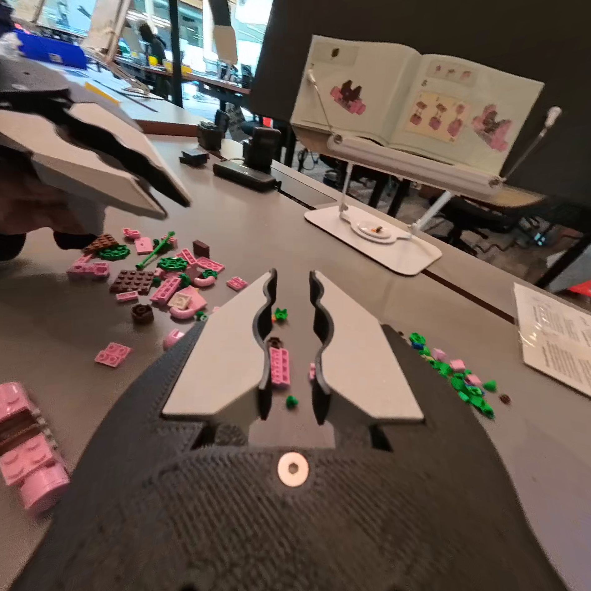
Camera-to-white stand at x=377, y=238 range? 43.7 centimetres
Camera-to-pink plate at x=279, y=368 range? 19.9 centimetres
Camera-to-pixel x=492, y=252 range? 254.0 centimetres
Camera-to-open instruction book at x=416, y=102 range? 29.8 centimetres
